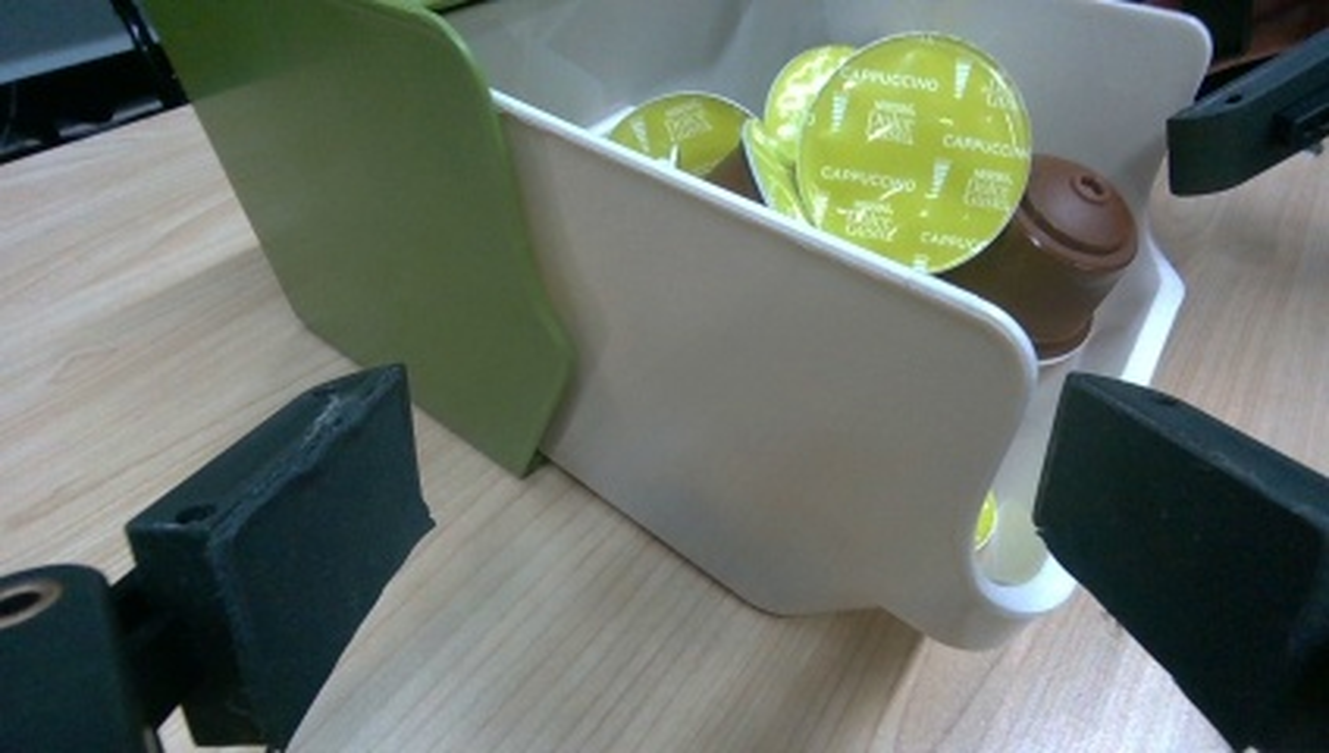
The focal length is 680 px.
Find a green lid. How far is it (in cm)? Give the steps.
Pixel: (916, 149)
Endpoints: (815, 100), (1021, 192)
Span in the image = sqrt((1021 - 815)^2 + (192 - 100)^2) = 226 px
Real span ≈ 5.2 cm
Depth = focal length * real span / span in the image = 680 * 5.2 / 226 = 15.6 cm
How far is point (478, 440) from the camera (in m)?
0.206
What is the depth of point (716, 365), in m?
0.125
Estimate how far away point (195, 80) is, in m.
0.187
